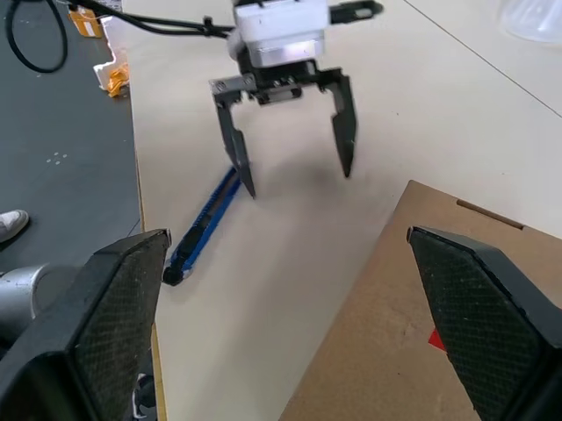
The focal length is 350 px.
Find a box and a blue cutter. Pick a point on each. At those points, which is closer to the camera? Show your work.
Box: at (375, 368), depth ≈ 14.0 cm
Blue cutter: at (190, 247), depth ≈ 22.3 cm
Compare the depths: 14.0 < 22.3
Closer to the camera: box
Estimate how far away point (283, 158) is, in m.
0.290
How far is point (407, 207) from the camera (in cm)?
19.5
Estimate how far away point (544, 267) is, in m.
0.165
